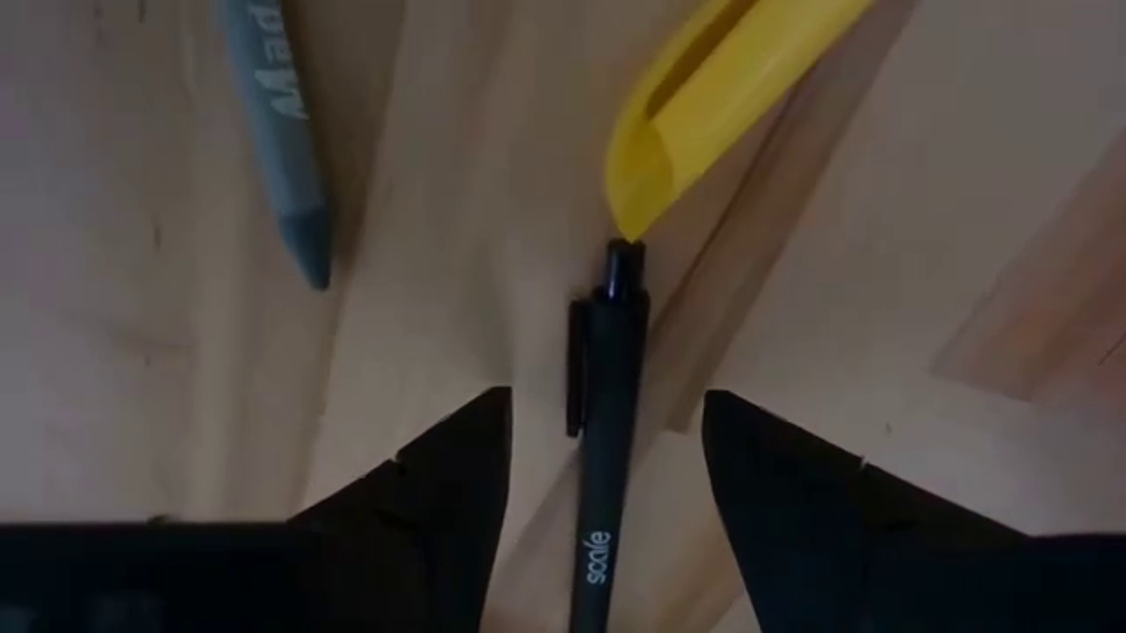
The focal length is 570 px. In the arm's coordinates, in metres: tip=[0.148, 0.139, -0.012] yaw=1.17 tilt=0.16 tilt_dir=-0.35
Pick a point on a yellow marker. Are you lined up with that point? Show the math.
Yellow marker: at (741, 53)
Going straight down, the gripper lands at: (619, 420)
Error right in the image ≈ 0.013 m
Error up in the image ≈ 0.064 m
Image right, in the arm's axes = (cos(yaw), sin(yaw)) = (cos(1.17), sin(1.17)) = (0.390, 0.921)
Image up, in the arm's axes = (-sin(yaw), cos(yaw)) = (-0.921, 0.390)
Move = error right × image right + error up × image up = 0.013 × (0.390, 0.921) + 0.064 × (-0.921, 0.390) = (-0.054, 0.037) m
New position = tip + move = (0.148, 0.139) + (-0.054, 0.037) = (0.094, 0.176) m
Length of the move = √((-0.054)² + 0.037²) = 0.065 m
Lined up (within 0.02 m)? 0.065 ≥ 0.02, so no
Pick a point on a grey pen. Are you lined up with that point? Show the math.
Grey pen: at (255, 37)
Going straight down, the gripper lands at: (619, 420)
Error right in the image ≈ -0.051 m
Error up in the image ≈ 0.066 m
Image right, in the arm's axes = (cos(yaw), sin(yaw)) = (cos(1.17), sin(1.17)) = (0.390, 0.921)
Image up, in the arm's axes = (-sin(yaw), cos(yaw)) = (-0.921, 0.390)
Move = error right × image right + error up × image up = -0.051 × (0.390, 0.921) + 0.066 × (-0.921, 0.390) = (-0.081, -0.021) m
New position = tip + move = (0.148, 0.139) + (-0.081, -0.021) = (0.067, 0.118) m
Length of the move = √((-0.081)² + (-0.021)²) = 0.084 m
Lined up (within 0.02 m)? 0.084 ≥ 0.02, so no
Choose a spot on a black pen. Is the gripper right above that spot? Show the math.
Black pen: at (607, 315)
Going straight down, the gripper lands at: (619, 420)
Error right in the image ≈ -0.003 m
Error up in the image ≈ 0.023 m
Image right, in the arm's axes = (cos(yaw), sin(yaw)) = (cos(1.17), sin(1.17)) = (0.390, 0.921)
Image up, in the arm's axes = (-sin(yaw), cos(yaw)) = (-0.921, 0.390)
Move = error right × image right + error up × image up = -0.003 × (0.390, 0.921) + 0.023 × (-0.921, 0.390) = (-0.022, 0.006) m
New position = tip + move = (0.148, 0.139) + (-0.022, 0.006) = (0.126, 0.145) m
Length of the move = √((-0.022)² + 0.006²) = 0.023 m
Lined up (within 0.02 m)? 0.023 ≥ 0.02, so no
